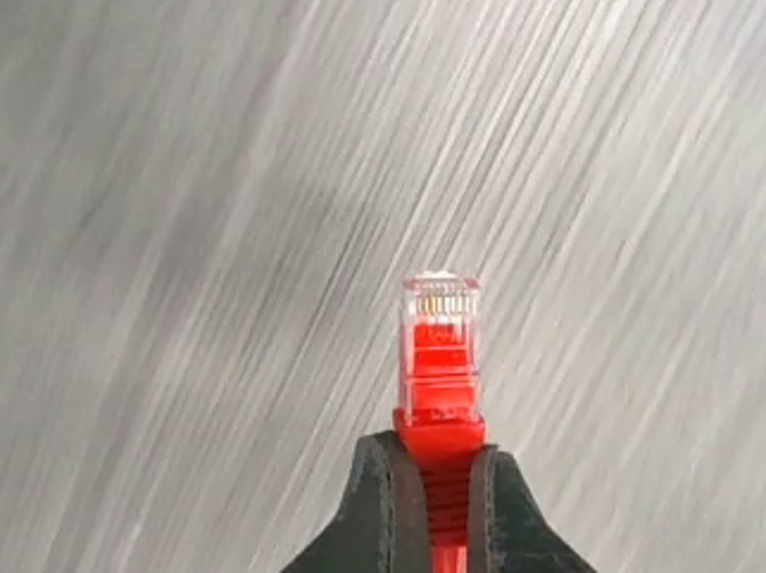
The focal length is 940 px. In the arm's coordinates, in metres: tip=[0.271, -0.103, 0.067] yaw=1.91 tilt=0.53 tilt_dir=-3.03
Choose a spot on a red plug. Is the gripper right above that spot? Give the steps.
Red plug: at (436, 417)
Spot straight below the gripper: (416, 348)
Error right in the image ≈ -0.003 m
Error up in the image ≈ 0.013 m, after correcting for the viewing angle (in raw pixels, the point is below the landing spot)
Image right, in the arm's axes = (cos(yaw), sin(yaw)) = (cos(1.91), sin(1.91)) = (-0.333, 0.943)
Image up, in the arm's axes = (-sin(yaw), cos(yaw)) = (-0.943, -0.333)
Move = error right × image right + error up × image up = -0.003 × (-0.333, 0.943) + 0.013 × (-0.943, -0.333) = (-0.011, -0.007) m
New position = tip + move = (0.271, -0.103) + (-0.011, -0.007) = (0.260, -0.110) m
Length of the move = √((-0.011)² + (-0.007)²) = 0.013 m
Lined up (within 0.02 m)? 0.013 < 0.02, so yes
